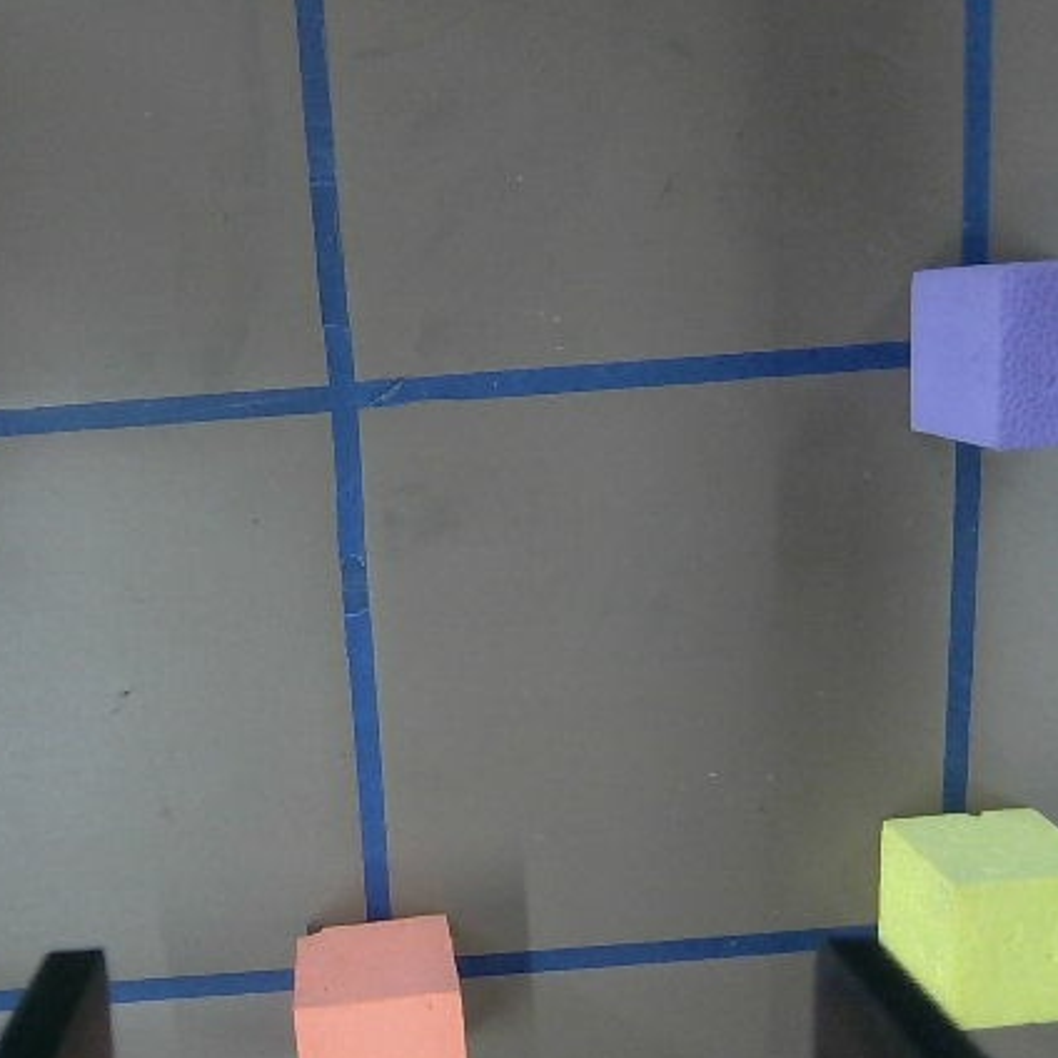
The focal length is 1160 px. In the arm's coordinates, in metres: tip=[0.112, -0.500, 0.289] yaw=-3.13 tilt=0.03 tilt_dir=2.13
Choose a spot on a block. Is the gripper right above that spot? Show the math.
Block: pixel (999, 907)
Going straight down, the gripper lands at: (390, 598)
Gap right in the image ≈ 0.215 m
Gap up in the image ≈ -0.109 m
Image right, in the arm's axes = (cos(yaw), sin(yaw)) = (cos(-3.13), sin(-3.13)) = (-1.000, -0.012)
Image up, in the arm's axes = (-sin(yaw), cos(yaw)) = (0.012, -1.000)
Move = gap right × image right + gap up × image up = 0.215 × (-1.000, -0.012) + (-0.109) × (0.012, -1.000) = (-0.216, 0.106) m
New position = tip + move = (0.112, -0.500) + (-0.216, 0.106) = (-0.104, -0.394) m
Distance to move = √((-0.216)² + 0.106²) = 0.241 m
Lined up (within 0.02 m)? 0.241 ≥ 0.02, so no
